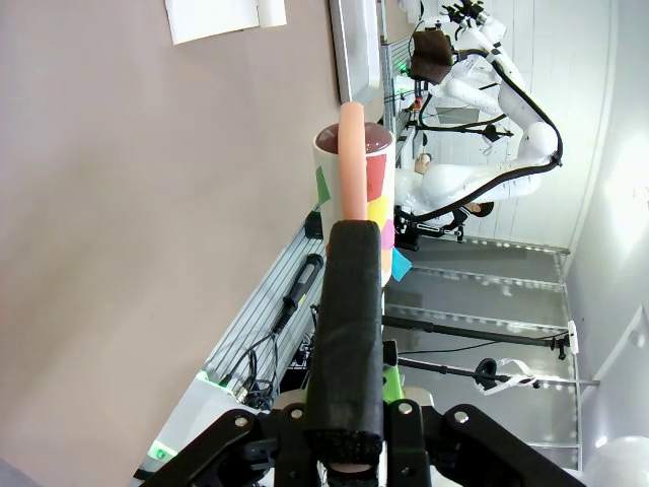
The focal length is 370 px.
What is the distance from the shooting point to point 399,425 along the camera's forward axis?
9.2cm

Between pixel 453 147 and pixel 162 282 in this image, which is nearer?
pixel 162 282

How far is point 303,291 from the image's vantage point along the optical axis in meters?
0.98

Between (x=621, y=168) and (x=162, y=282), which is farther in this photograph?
(x=621, y=168)

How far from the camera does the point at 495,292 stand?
3675mm

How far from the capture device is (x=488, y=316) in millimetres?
3459

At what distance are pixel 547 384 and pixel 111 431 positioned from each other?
141.16 inches

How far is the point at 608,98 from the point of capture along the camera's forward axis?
2.75 metres

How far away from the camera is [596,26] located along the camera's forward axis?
241.7cm

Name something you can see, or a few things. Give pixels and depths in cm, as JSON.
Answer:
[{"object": "table", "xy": [152, 203], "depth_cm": 31.2}, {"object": "roll", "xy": [356, 166], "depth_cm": 14.4}]

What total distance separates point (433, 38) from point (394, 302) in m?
3.18

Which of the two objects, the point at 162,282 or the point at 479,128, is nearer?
the point at 162,282

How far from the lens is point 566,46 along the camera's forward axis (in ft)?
8.87

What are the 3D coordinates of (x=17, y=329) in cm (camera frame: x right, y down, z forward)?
(-21.7, 5.7, 18.9)

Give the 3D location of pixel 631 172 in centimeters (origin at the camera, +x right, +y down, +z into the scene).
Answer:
(268.6, -66.5, 236.8)

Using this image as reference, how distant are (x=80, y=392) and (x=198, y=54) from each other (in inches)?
13.40

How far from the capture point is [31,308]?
0.20 meters

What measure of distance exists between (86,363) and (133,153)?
183 millimetres
